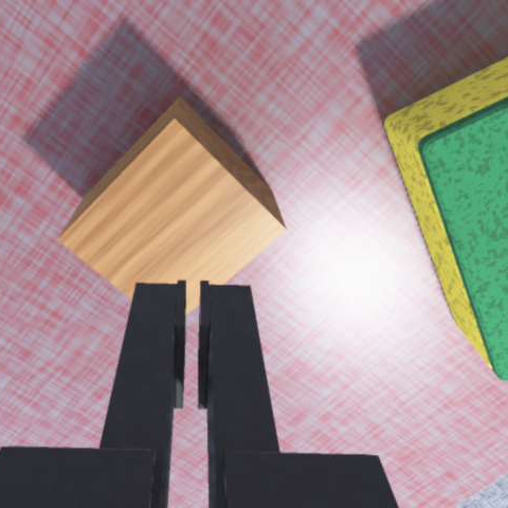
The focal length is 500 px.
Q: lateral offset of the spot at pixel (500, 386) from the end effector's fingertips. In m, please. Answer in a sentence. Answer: The left/right displacement of the spot at pixel (500, 386) relative to the tool tip is 0.149 m to the right.
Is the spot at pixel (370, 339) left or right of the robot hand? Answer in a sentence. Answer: Measured against the claw, the spot at pixel (370, 339) lies right.
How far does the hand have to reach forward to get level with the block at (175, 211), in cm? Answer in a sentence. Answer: The block at (175, 211) lies ahead of the gripper tips, along the gripper axis, by 6.9 cm.
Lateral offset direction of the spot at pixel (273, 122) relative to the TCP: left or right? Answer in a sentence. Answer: With respect to the fingers, the spot at pixel (273, 122) is located on the right.
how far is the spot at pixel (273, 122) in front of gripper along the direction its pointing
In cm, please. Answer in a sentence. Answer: Moving straight along its axis, the tool tip reaches the level of the spot at pixel (273, 122) after 10.8 cm.
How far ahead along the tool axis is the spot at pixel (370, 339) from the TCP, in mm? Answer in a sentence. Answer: The remaining forward travel before the fingers are even with the spot at pixel (370, 339) is 107 mm.
